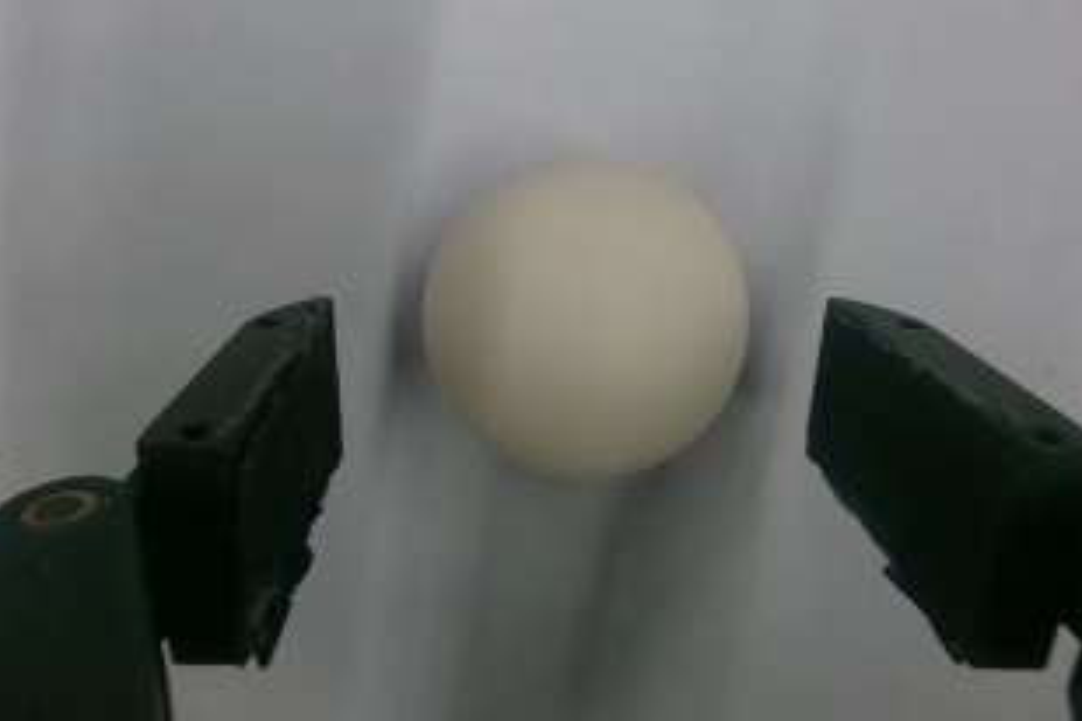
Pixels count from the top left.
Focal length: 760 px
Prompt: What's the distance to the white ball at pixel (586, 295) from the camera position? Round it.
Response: 8 centimeters

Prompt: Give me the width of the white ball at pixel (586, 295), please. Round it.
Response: 4 centimeters

